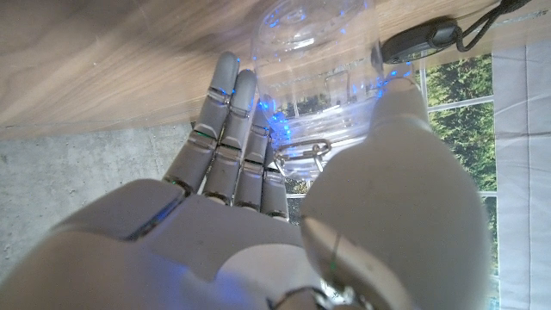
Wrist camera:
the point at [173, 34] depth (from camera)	4.6 in
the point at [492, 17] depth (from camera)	6.0 in
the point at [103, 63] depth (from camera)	5.4 in
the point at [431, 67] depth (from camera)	17.2 in
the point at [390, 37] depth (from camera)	7.5 in
